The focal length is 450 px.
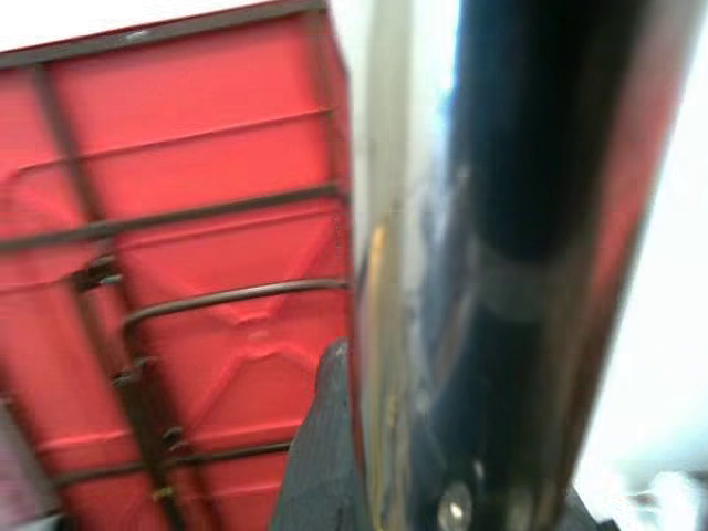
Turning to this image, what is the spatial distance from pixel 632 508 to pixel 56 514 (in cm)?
94.8

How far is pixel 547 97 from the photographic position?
0.263ft

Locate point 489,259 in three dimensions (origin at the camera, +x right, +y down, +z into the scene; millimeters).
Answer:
(24, 0, 81)

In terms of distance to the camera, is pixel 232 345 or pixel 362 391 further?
pixel 232 345

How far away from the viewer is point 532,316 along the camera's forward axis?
8.0 cm

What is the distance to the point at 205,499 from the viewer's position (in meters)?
0.779

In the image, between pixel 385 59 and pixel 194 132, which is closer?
pixel 385 59

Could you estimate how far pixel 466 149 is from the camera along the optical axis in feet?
0.270

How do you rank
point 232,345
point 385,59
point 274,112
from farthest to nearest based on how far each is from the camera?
point 232,345 → point 274,112 → point 385,59

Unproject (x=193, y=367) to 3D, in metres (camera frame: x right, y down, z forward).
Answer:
(-0.253, 0.171, 0.702)

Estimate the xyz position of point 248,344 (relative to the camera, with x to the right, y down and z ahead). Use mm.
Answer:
(-163, 132, 689)

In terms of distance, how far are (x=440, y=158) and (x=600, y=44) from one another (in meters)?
0.050

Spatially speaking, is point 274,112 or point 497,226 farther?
point 274,112

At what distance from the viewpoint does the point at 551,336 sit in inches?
3.19

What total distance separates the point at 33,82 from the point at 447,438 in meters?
0.671

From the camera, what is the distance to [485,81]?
0.081 metres

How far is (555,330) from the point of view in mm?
82

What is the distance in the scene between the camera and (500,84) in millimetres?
80

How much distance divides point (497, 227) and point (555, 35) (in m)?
0.036

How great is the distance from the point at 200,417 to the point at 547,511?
0.750m

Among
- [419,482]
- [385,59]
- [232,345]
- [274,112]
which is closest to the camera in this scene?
[419,482]

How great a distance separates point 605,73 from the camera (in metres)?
0.108

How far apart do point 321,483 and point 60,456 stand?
0.904 meters
